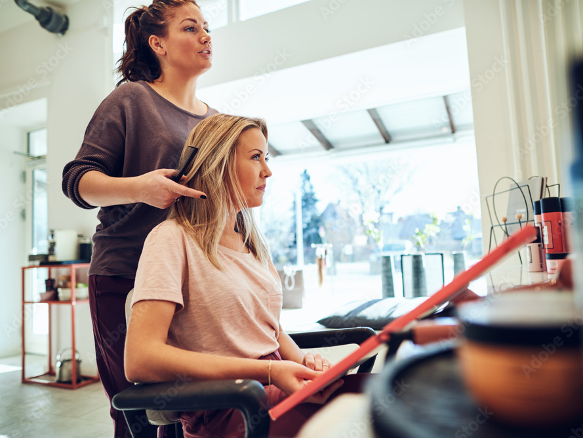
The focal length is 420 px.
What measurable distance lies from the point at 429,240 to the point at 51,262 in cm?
435

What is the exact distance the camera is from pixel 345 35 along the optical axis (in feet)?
10.2

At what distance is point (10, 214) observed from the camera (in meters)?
4.91

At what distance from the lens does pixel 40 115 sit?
15.4 feet

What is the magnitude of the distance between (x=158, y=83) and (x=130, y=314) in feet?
2.73

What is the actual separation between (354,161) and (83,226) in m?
3.56

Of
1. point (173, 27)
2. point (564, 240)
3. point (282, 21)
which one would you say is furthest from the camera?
point (282, 21)

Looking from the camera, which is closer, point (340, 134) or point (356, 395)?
point (356, 395)

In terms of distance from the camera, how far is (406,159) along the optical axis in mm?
5660

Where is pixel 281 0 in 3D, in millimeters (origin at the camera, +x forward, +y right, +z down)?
(3482, -83, -1826)

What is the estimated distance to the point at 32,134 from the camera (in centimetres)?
513

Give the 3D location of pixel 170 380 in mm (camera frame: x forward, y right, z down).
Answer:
(789, -230, 307)

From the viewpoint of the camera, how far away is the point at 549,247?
1140 millimetres

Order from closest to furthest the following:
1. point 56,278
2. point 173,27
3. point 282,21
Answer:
point 173,27 < point 282,21 < point 56,278

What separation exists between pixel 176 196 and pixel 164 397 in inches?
19.1

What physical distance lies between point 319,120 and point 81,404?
3.91 meters

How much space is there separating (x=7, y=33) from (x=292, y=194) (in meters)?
3.88

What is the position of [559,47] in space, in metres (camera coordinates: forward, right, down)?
(2.24, 1.44, -0.92)

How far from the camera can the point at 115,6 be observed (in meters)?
3.73

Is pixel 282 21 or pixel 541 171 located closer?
pixel 541 171

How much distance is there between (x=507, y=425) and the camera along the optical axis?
0.72ft

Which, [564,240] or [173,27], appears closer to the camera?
[564,240]

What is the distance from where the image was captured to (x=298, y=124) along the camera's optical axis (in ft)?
17.1
